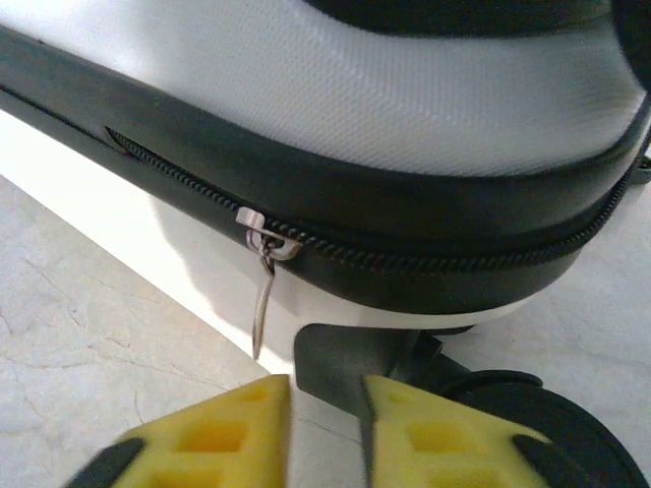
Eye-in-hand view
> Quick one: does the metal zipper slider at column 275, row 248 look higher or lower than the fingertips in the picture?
higher
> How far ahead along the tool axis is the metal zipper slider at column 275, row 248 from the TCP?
0.5 centimetres
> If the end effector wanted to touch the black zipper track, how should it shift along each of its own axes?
right: 0.5 centimetres, up: 3.8 centimetres, back: 0.2 centimetres
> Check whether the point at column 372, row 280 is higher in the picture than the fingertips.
yes
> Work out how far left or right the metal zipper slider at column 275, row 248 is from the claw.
left: 1.1 centimetres
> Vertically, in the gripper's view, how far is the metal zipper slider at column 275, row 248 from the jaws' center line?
up: 3.6 centimetres
